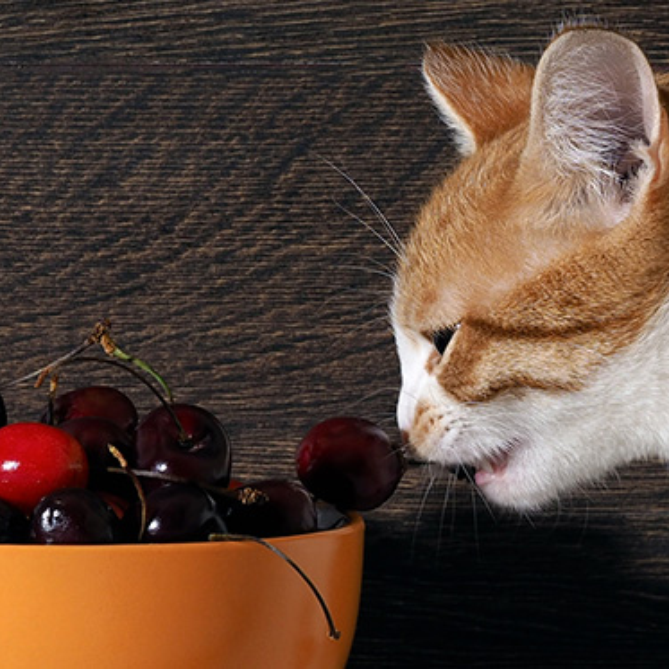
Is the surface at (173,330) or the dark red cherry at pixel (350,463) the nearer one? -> The dark red cherry at pixel (350,463).
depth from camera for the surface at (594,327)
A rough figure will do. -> 18 inches.
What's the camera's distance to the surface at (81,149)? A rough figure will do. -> 22 inches.
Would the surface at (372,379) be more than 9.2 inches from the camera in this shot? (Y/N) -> Y.
